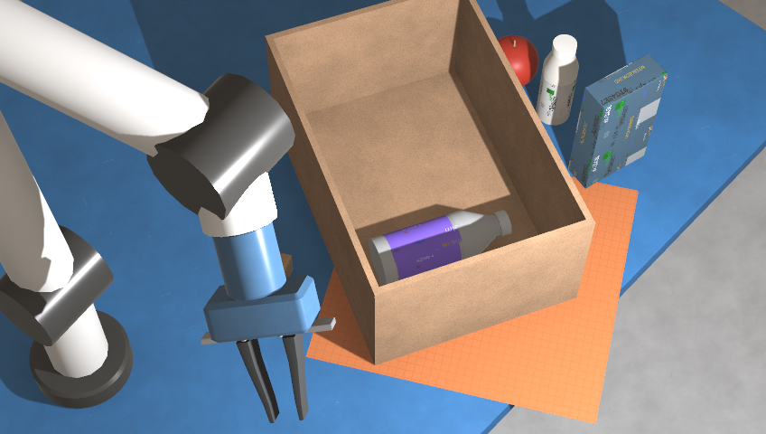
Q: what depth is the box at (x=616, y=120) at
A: roughly 164 cm
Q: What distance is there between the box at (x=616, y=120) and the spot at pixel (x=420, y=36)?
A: roughly 28 cm
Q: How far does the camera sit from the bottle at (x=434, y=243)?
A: roughly 162 cm
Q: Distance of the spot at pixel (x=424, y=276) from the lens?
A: roughly 147 cm
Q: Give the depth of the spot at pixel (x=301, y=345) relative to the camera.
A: roughly 124 cm
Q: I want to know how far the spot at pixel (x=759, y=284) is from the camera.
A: roughly 242 cm
